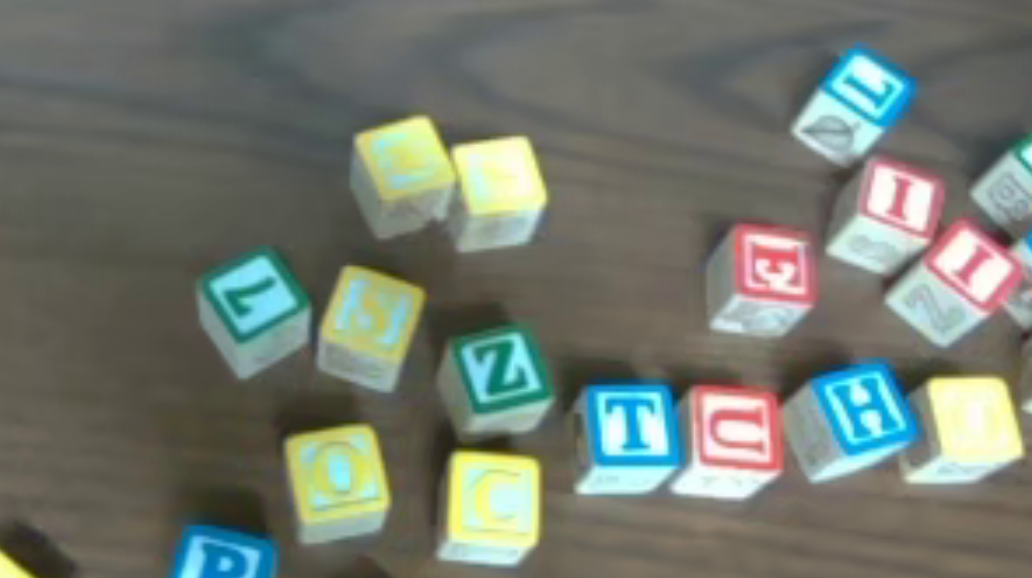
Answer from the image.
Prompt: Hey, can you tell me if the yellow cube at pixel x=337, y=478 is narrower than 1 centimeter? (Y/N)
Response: N

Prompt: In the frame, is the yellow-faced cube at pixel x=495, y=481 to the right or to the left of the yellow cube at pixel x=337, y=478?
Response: right

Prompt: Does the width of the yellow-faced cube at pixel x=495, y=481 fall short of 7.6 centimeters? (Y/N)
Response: Y

